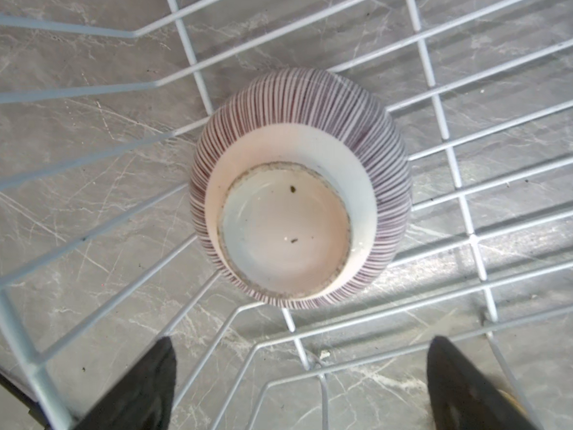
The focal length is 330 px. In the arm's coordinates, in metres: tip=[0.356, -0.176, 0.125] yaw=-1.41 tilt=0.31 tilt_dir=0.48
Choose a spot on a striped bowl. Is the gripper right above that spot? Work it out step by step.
Striped bowl: at (300, 187)
Where the gripper would land: (307, 304)
Gap right in the picture ≈ -0.002 m
Gap up in the picture ≈ 0.041 m
Picture right, in the arm's axes = (cos(yaw), sin(yaw)) = (cos(-1.41), sin(-1.41)) = (0.160, -0.987)
Picture up, in the arm's axes = (-sin(yaw), cos(yaw)) = (0.987, 0.160)
Move = gap right × picture right + gap up × picture up = -0.002 × (0.160, -0.987) + 0.041 × (0.987, 0.160) = (0.040, 0.009) m
Target = tip + move = (0.356, -0.176) + (0.040, 0.009) = (0.396, -0.167) m
Length of the move = √(0.040² + 0.009²) = 0.041 m
Lined up (within 0.02 m)? 0.041 ≥ 0.02, so no
